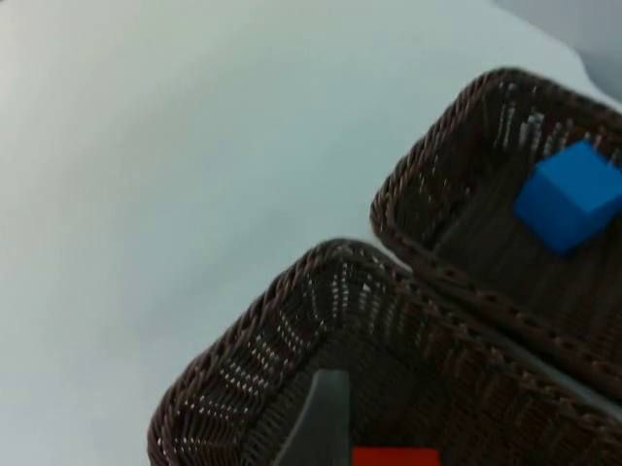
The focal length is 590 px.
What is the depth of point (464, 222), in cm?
45.4
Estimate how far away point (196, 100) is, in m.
0.556
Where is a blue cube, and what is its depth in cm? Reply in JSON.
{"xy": [569, 199], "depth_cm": 40.0}
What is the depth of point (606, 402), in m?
0.401
